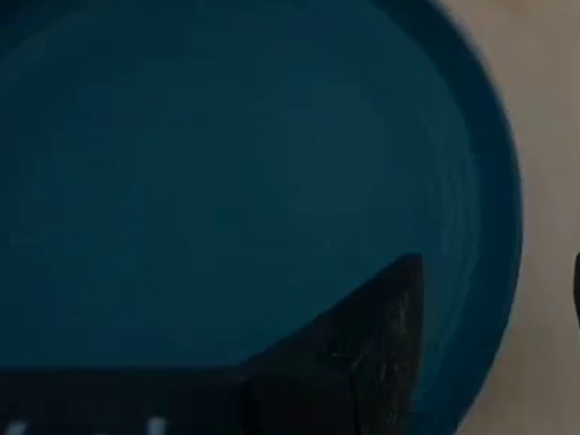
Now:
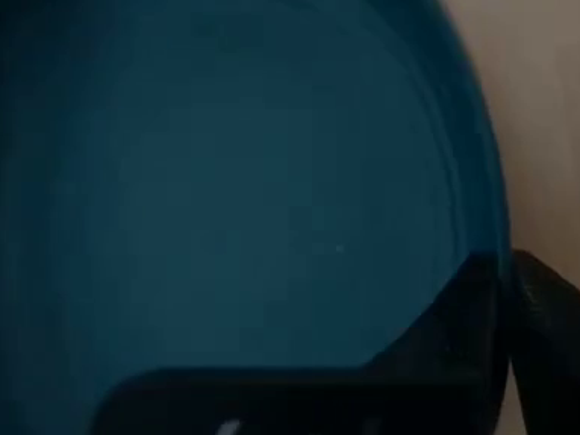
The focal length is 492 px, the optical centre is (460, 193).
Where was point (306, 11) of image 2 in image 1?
[279, 65]
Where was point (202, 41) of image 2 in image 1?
[170, 70]
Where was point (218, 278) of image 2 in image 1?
[141, 288]
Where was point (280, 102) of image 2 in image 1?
[241, 135]
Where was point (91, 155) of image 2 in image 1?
[13, 152]
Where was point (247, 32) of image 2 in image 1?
[219, 71]
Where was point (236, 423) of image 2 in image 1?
on the gripper
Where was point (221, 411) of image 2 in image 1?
on the gripper
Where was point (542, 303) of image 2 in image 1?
on the gripper
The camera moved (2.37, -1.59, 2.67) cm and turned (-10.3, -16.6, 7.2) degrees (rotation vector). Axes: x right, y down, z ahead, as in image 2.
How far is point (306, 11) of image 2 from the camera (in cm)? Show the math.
In image 1: (279, 65)
Lens distortion: small
Corrected for the turn = (279, 65) rotated by (10.3, 16.6, -7.2) degrees = (403, -8)
Shift in x = 403 − 306 = 97 px
Pixels from centre = 403 − 460 = -57 px
Depth = (focal length × move right − pixels from centre × move ahead) ÷ shift = (492 × 2.37 − (-57) × 2.67) ÷ 97 = (1166.04 − (-152.19)) ÷ 97 = 1318.23 ÷ 97 = 13.6 cm
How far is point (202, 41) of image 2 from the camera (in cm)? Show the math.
In image 1: (170, 70)
Lens distortion: small
Corrected for the turn = (170, 70) rotated by (10.3, 16.6, -7.2) degrees = (311, 19)
Shift in x = 311 − 202 = 109 px
Pixels from centre = 311 − 460 = -149 px
Depth = (focal length × move right − pixels from centre × move ahead) ÷ shift = (492 × 2.37 − (-149) × 2.67) ÷ 109 = (1166.04 − (-397.83)) ÷ 109 = 1563.87 ÷ 109 = 14.3 cm
